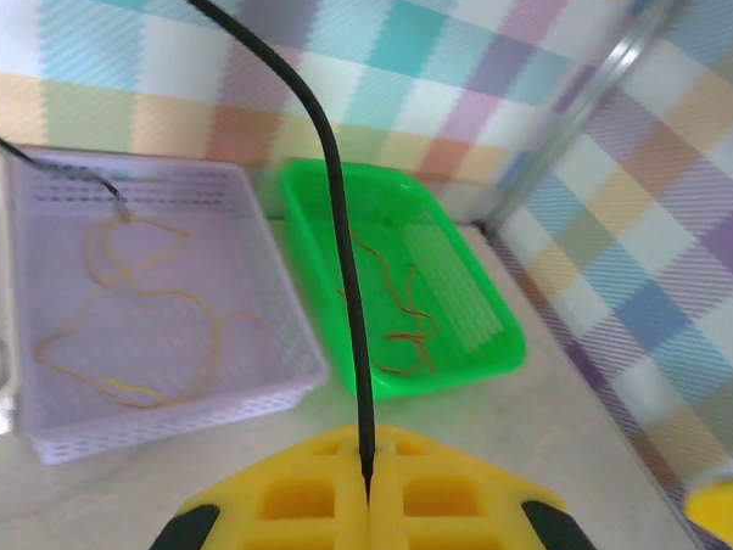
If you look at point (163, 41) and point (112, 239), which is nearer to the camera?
point (163, 41)

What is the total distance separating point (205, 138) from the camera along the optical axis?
60.1cm

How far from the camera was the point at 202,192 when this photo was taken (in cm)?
64.3

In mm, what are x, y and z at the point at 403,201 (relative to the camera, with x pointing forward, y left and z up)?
(786, -61, 121)

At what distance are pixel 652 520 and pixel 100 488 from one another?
0.67 metres

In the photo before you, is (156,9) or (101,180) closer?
(156,9)

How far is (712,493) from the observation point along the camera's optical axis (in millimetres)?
318

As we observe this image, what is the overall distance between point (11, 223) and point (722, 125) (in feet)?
2.90

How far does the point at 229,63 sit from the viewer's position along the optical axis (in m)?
0.54

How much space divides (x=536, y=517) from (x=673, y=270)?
2.650 ft

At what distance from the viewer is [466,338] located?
2.240ft

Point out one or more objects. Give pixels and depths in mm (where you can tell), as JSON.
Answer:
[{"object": "green bin", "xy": [469, 354], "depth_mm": 673}, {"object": "lilac basket", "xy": [164, 403]}, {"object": "thin yellow cable", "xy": [128, 269]}, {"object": "black cable", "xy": [341, 220]}]

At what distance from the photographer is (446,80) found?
0.68 m

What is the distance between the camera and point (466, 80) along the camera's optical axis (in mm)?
698

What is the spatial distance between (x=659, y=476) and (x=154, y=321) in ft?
2.57

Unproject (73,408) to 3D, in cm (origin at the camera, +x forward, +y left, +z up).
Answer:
(43.6, 26.9, -12.3)

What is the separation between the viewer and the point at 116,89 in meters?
0.51

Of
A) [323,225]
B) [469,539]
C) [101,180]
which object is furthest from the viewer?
[323,225]
